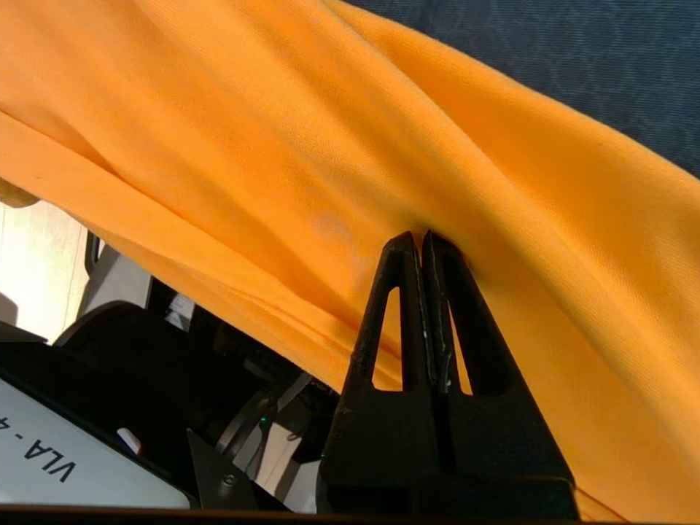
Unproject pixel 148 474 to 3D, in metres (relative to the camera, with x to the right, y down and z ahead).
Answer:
(-0.128, 0.135, 0.308)

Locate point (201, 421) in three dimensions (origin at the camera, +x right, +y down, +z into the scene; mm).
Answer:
(-114, 123, 373)

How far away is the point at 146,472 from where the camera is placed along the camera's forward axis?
30.8 cm

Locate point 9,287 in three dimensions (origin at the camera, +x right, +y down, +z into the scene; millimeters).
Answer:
(-900, 67, 1298)

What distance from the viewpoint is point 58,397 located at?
1.084 feet

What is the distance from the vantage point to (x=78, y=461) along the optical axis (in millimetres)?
299

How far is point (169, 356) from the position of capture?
1.386 feet

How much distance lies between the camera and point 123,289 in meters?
0.69

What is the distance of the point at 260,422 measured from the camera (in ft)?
1.37

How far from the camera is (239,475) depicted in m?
0.33

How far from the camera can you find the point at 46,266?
1205 millimetres

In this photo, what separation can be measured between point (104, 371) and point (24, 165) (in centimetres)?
23.7

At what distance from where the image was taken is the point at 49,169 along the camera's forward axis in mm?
177

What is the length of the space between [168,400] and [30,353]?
10.3 centimetres
